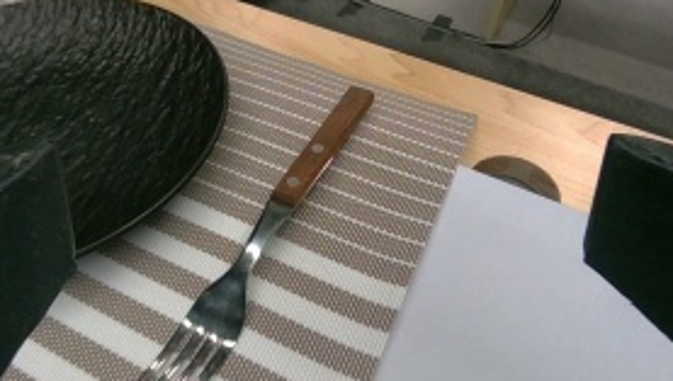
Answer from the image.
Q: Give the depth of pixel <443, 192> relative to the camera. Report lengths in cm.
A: Estimated at 27.1 cm.
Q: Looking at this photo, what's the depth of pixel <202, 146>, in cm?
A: 24.8 cm, roughly.
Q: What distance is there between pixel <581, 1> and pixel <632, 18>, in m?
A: I get 0.154 m.
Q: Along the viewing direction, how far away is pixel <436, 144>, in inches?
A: About 11.6 in.
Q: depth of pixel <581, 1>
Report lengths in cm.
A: Roughly 170.7 cm.
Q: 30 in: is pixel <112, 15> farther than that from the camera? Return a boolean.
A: False
